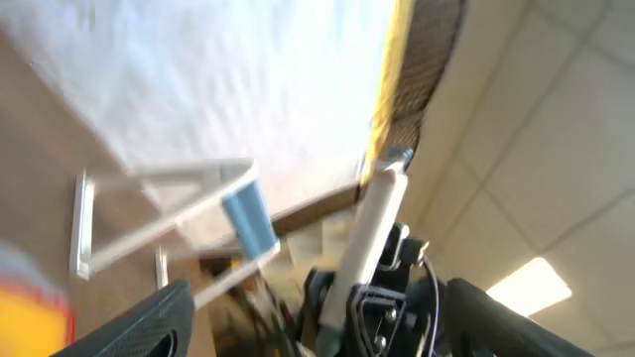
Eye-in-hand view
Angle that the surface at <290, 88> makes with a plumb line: 4 deg
